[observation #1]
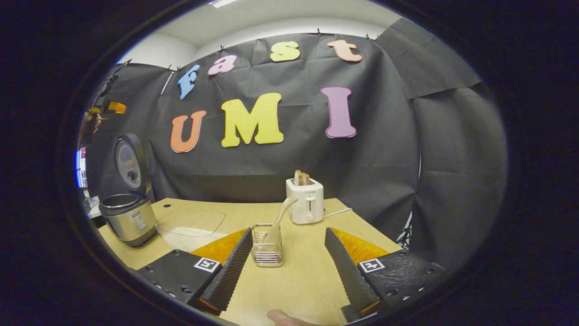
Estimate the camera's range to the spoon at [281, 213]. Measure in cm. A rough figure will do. The spoon at [281, 213] sits about 38 cm away.
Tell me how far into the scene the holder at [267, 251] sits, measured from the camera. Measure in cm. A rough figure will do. About 30 cm.
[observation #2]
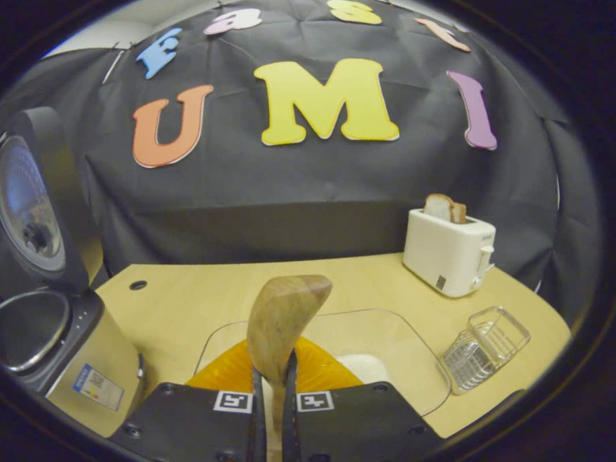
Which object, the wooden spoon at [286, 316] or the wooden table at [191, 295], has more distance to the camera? The wooden table is the farther one.
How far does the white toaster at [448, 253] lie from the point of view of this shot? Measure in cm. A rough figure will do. Somewhere near 40 cm.
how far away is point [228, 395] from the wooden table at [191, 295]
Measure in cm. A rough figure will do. Roughly 42 cm in a straight line.
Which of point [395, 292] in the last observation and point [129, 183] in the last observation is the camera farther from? That would be point [129, 183] in the last observation.
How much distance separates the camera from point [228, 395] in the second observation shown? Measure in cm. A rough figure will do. It's 5 cm away.
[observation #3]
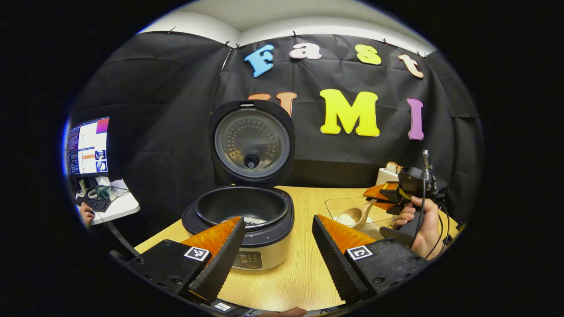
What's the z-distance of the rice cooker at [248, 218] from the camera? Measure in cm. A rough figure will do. About 33 cm from the camera.
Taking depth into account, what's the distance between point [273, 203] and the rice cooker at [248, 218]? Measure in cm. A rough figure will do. That's roughly 9 cm.
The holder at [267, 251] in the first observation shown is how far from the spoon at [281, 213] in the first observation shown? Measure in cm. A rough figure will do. Roughly 12 cm in a straight line.
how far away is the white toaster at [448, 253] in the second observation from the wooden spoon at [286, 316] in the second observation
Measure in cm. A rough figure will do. They're about 44 cm apart.
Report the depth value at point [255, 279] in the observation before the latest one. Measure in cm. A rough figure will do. Depth: 50 cm.
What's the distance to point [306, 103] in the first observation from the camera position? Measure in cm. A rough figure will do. Depth: 68 cm.
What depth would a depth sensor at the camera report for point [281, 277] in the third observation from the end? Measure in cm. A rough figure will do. I'd estimate 26 cm.
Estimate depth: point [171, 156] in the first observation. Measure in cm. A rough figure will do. It's roughly 81 cm from the lens.
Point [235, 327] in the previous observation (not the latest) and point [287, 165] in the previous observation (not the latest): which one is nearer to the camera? That would be point [235, 327] in the previous observation (not the latest).
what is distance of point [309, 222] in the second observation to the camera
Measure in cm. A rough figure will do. I'd estimate 61 cm.
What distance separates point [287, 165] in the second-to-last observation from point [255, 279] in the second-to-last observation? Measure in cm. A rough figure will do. Straight line: 34 cm.
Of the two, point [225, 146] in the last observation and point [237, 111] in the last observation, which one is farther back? point [225, 146] in the last observation
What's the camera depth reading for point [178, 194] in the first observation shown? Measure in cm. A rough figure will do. 86 cm or so.
